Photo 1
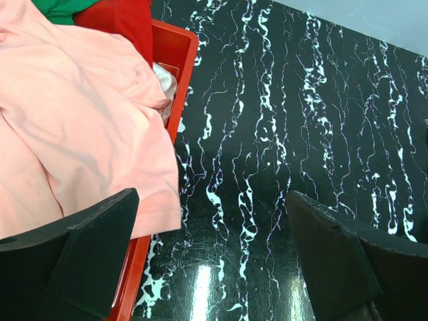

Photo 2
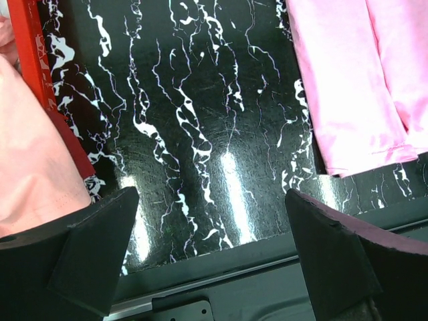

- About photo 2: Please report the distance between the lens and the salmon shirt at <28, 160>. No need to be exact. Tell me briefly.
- About 225mm.
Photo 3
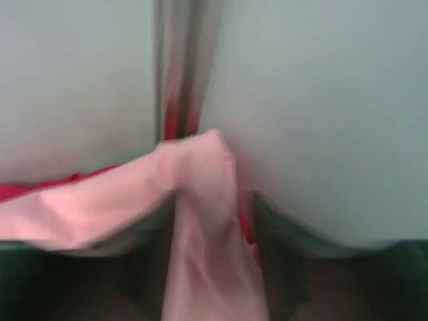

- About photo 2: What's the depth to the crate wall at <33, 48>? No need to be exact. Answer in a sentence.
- I'd say 244mm.
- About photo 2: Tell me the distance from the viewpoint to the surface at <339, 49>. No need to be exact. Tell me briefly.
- About 358mm from the camera.
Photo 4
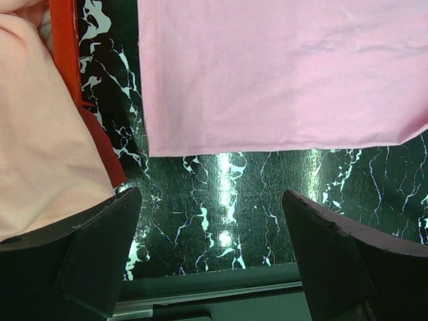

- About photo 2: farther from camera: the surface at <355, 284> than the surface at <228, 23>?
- No.
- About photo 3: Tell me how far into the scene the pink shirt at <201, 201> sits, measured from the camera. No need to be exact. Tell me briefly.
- Approximately 182mm.
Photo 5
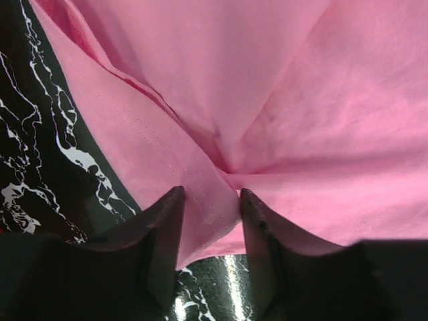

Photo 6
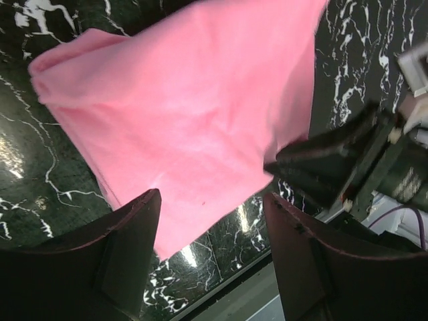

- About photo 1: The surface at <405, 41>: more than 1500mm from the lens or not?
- No.
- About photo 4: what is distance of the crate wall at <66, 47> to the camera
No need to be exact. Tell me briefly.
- Close to 191mm.
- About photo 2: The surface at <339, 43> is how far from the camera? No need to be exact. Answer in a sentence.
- I'd say 357mm.
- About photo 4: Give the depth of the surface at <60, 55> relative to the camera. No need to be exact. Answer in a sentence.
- That's 190mm.
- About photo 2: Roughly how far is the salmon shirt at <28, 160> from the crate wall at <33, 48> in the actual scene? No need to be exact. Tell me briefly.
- About 109mm, straight-line.
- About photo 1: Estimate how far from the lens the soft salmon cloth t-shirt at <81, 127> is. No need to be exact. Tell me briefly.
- About 279mm.
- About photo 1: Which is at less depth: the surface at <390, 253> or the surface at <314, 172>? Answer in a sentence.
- It's the surface at <390, 253>.
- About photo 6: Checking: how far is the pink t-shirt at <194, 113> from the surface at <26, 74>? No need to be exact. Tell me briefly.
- Straight line: 124mm.
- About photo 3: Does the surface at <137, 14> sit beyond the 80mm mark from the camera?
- Yes.
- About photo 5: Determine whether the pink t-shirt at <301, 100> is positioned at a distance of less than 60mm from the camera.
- No.
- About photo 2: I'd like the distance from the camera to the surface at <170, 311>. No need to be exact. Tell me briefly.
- Maybe 328mm.
